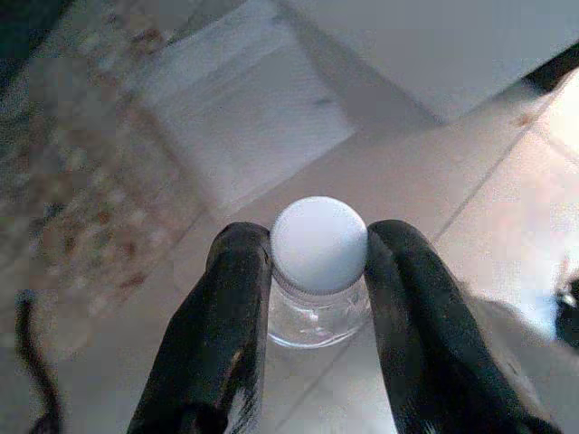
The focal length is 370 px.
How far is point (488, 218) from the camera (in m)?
0.624
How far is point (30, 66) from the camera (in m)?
0.732
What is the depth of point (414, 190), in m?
0.630
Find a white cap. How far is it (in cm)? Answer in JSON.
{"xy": [318, 234], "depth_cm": 9.6}
